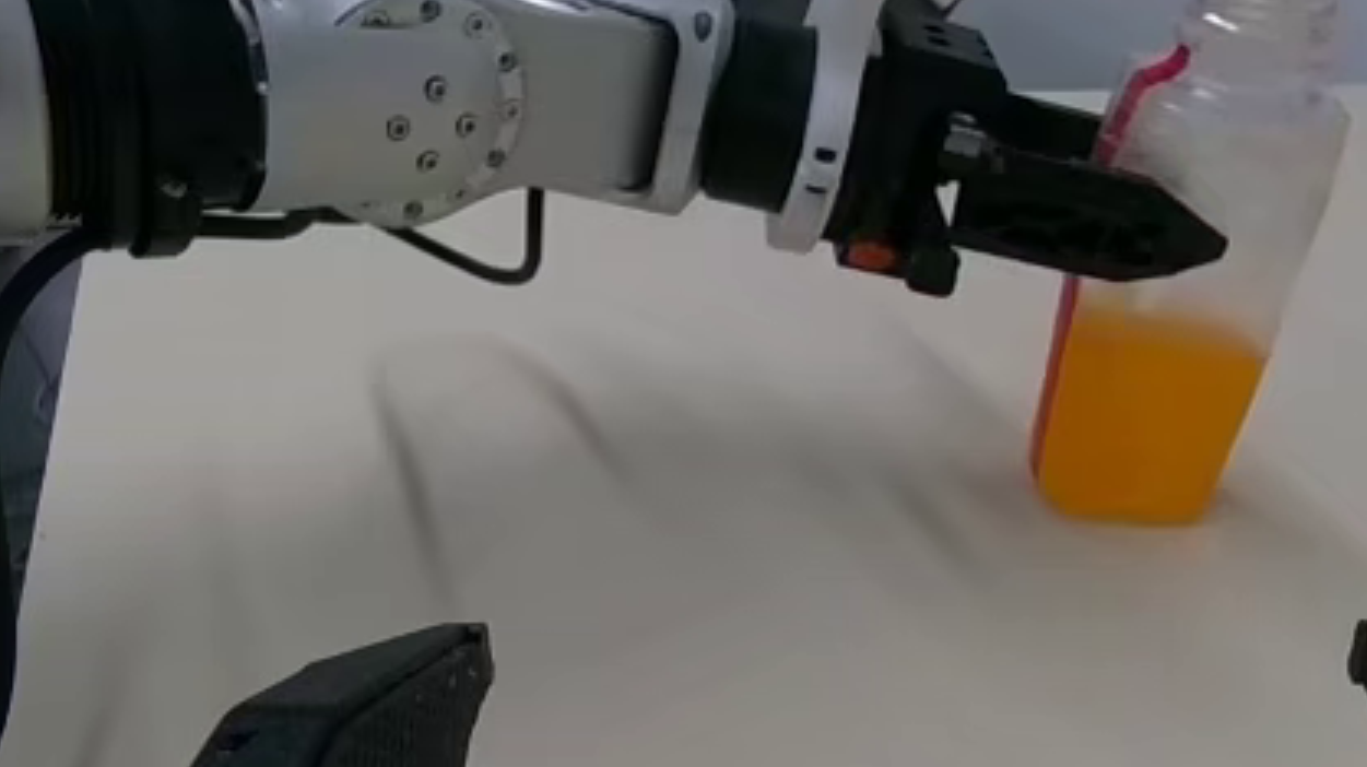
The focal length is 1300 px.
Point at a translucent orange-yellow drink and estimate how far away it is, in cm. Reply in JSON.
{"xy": [1149, 391], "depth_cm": 37.3}
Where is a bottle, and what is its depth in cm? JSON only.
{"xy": [1227, 116], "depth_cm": 32.6}
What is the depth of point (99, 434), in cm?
38.4
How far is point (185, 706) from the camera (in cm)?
29.9
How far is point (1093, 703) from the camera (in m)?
0.33
